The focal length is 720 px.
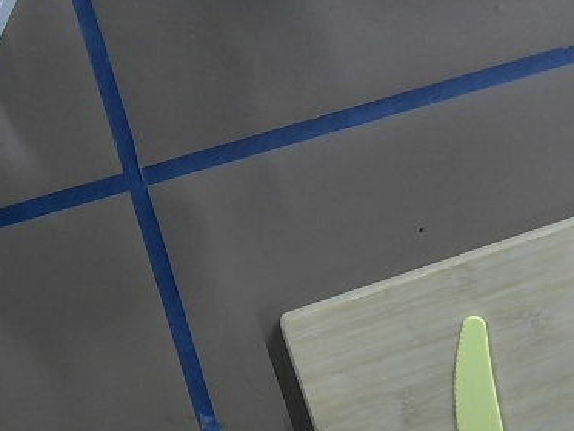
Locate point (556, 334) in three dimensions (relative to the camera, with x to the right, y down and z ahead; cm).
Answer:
(13.7, 6.1, 36.5)

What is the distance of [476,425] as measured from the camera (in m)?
0.364

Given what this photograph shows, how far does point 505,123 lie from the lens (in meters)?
0.375

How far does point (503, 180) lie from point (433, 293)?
0.070 m

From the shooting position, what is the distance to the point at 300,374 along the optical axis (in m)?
0.365

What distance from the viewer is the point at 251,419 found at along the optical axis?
0.376m

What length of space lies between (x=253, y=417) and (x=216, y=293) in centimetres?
6.9

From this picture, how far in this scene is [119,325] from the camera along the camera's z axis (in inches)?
14.75

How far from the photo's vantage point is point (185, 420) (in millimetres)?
376

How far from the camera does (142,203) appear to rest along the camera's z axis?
0.374 m

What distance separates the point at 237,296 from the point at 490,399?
139 mm

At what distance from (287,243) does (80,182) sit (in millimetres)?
112

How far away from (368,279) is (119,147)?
0.147 m

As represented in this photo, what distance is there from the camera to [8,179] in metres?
0.372

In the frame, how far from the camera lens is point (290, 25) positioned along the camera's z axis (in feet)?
1.221

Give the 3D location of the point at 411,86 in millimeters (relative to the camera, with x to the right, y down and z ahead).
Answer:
(65, -67, 374)

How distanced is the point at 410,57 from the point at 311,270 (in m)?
0.122

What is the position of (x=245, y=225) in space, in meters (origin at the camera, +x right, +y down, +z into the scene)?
(-0.022, 0.005, 0.374)
